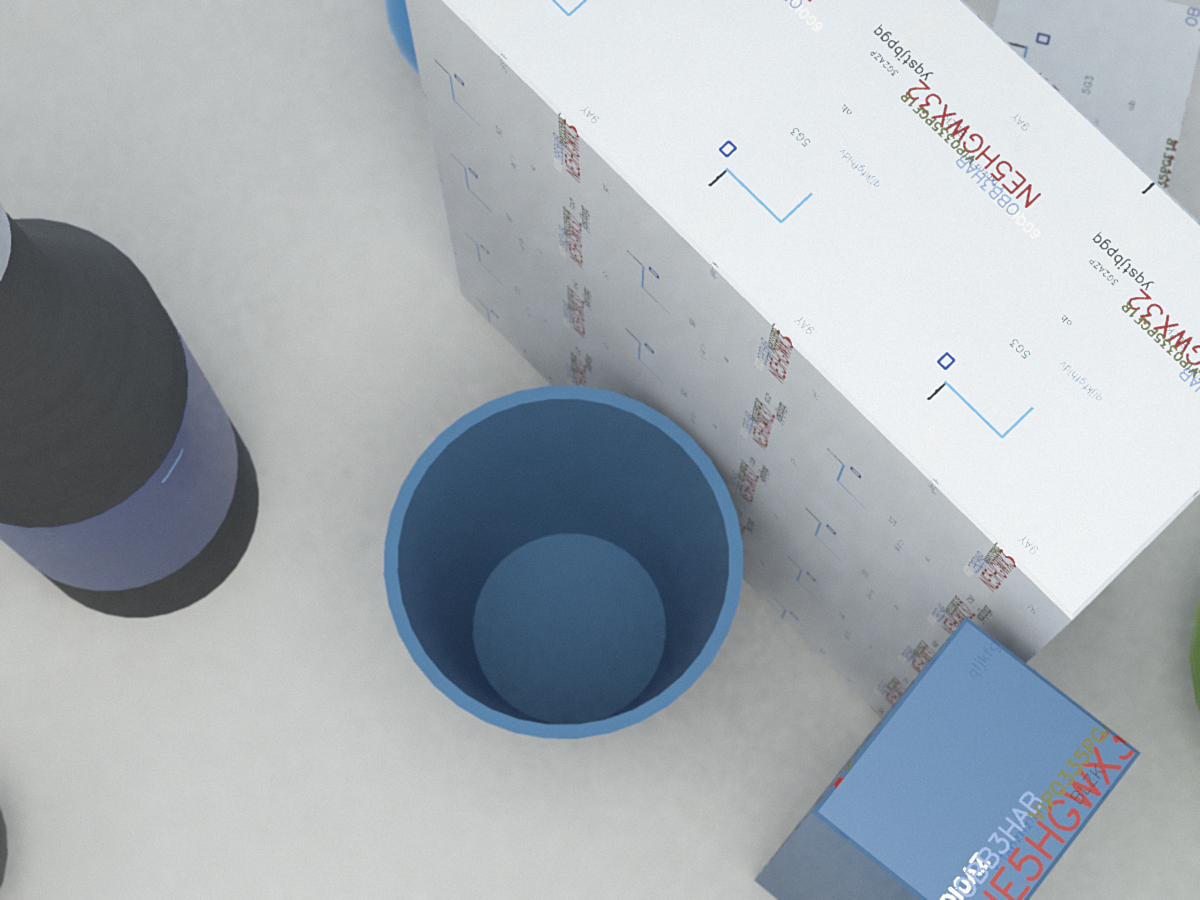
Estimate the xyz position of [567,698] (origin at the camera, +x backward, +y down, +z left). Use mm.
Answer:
(-640, 62, 8)

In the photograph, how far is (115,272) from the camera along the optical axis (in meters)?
0.512

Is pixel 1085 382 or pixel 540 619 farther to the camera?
pixel 540 619

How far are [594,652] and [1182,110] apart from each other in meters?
0.211

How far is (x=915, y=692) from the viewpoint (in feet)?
1.505

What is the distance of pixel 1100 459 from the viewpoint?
0.439 metres

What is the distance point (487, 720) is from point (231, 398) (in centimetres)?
15.3

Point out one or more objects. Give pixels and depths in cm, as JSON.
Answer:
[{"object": "box", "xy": [956, 788], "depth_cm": 45.5}]

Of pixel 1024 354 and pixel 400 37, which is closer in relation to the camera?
pixel 1024 354

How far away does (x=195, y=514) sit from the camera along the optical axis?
587 mm

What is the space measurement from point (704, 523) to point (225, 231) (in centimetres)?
17.1

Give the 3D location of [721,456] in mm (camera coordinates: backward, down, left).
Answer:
(-560, 1, -26)

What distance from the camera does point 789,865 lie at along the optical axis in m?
0.550

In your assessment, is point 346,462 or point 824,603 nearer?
point 824,603

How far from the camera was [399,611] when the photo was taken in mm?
552

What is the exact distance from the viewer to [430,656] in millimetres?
555

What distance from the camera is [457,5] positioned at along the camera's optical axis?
1.504ft

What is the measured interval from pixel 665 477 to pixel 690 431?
0.020 metres
